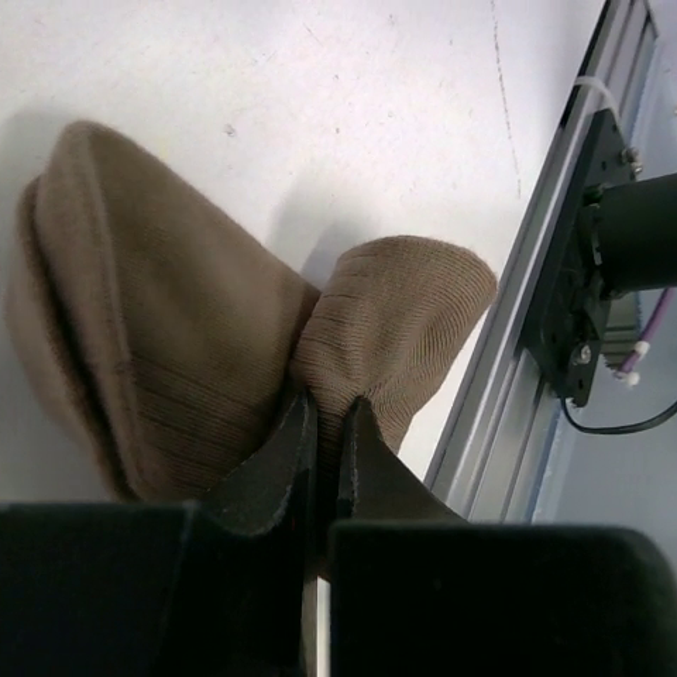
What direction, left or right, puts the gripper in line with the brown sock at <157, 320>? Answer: Left.
